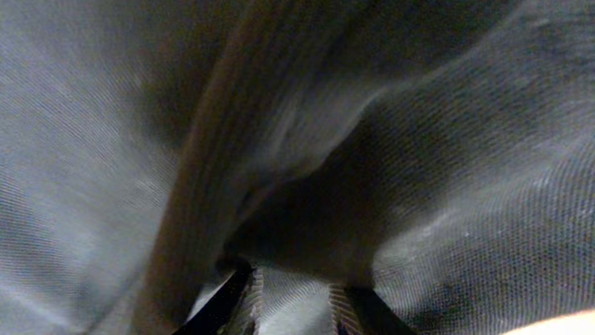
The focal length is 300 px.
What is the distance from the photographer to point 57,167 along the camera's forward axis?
3.72 inches

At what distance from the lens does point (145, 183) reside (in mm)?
90

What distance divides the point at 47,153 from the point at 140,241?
39 mm

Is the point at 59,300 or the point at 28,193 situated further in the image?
the point at 59,300

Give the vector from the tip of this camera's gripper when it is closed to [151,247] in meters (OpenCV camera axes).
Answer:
(-0.049, -0.007, 0.007)

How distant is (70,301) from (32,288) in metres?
0.016

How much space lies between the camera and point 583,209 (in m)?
0.067

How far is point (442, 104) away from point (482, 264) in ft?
0.160

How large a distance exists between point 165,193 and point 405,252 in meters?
0.072

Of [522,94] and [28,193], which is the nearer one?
[522,94]

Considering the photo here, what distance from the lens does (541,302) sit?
7.9cm

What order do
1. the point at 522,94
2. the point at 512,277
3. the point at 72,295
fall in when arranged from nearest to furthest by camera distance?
the point at 522,94 → the point at 512,277 → the point at 72,295

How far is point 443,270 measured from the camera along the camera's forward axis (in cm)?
8.7

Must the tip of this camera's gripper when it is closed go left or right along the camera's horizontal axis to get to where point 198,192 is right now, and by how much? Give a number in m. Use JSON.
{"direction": "left", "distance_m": 0.026}

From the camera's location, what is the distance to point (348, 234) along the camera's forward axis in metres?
0.083

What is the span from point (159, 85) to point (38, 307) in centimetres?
13.5

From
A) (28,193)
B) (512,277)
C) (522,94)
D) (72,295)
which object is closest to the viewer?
(522,94)

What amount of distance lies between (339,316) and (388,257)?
2.3cm

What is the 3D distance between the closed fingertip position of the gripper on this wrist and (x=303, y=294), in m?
0.009

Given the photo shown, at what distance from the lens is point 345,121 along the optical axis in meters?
0.069

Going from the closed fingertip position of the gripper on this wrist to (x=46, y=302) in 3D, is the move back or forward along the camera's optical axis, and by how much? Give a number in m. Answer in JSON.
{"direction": "forward", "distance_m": 0.039}

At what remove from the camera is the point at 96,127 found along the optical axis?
85mm

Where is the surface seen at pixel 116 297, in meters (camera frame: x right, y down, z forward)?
(-0.074, 0.055, 0.125)

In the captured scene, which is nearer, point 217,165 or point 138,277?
point 217,165

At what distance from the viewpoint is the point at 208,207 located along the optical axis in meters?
0.084

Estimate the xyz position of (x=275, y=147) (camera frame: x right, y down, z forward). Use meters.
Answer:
(-0.005, -0.004, 0.073)

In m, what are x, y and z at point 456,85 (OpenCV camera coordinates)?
(0.034, -0.017, 0.062)
